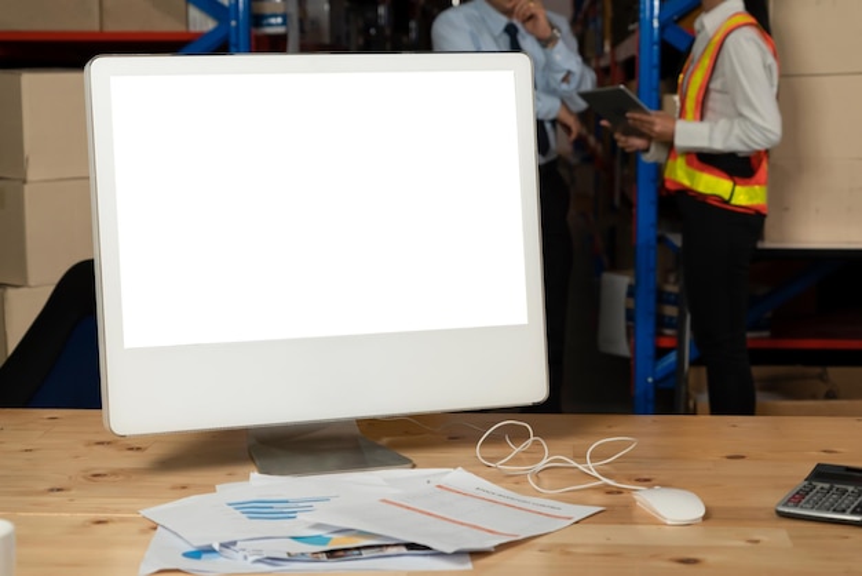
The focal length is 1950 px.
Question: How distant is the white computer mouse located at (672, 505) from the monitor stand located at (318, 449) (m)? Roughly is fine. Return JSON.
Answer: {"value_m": 0.5}

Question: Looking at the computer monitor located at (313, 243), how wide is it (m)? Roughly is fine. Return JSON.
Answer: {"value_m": 0.5}

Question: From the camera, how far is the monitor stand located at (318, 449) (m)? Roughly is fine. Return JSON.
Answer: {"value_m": 2.4}

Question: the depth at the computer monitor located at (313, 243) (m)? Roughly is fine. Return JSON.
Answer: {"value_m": 2.3}

